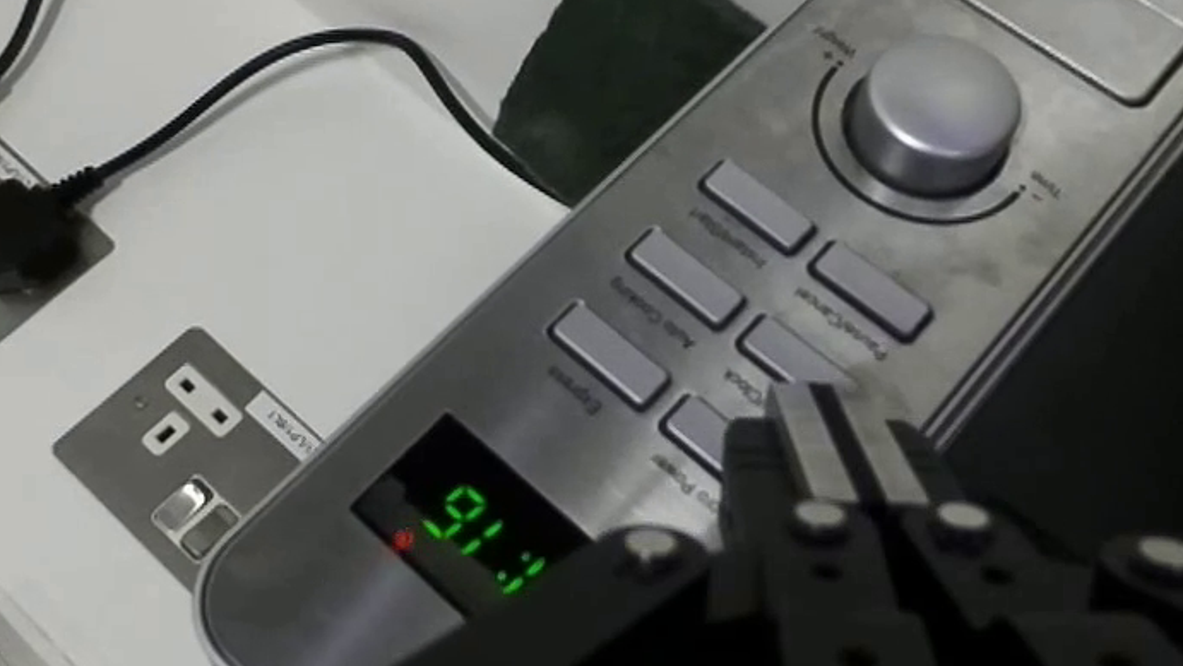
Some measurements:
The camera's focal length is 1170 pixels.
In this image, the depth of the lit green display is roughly 19.9 cm.
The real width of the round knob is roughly 3.1 cm.
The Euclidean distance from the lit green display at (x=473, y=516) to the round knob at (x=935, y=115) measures 11.6 cm.
